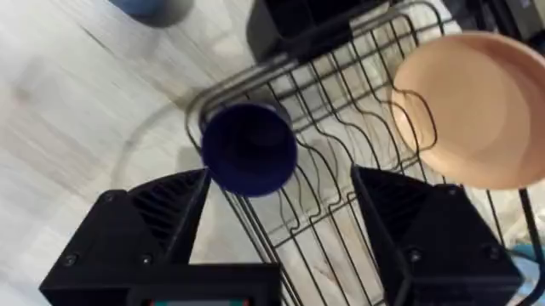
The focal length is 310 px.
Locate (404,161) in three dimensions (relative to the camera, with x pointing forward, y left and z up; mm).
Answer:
(417, -171, -17)

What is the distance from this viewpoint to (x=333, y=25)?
0.237 meters

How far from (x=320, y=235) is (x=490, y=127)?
0.228 meters

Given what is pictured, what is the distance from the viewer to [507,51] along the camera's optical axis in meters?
0.272

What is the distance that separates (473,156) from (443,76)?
3.97 inches

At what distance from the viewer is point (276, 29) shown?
21.5cm

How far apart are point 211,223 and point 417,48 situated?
0.976 feet

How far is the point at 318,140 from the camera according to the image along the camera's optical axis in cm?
38.2

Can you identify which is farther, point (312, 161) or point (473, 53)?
point (312, 161)

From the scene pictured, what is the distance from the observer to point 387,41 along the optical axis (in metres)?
0.385

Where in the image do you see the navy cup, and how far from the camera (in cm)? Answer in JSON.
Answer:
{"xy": [248, 149], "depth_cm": 33.3}

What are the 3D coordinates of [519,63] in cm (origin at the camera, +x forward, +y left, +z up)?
(27.4, -21.5, 7.5)

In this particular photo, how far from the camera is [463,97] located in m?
0.336

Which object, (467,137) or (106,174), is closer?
(106,174)

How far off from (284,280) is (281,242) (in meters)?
0.051

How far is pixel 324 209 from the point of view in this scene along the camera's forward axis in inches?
15.68

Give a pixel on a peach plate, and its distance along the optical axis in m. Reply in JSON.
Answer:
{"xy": [477, 107], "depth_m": 0.331}

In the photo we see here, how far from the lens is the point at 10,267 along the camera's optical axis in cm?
31.3
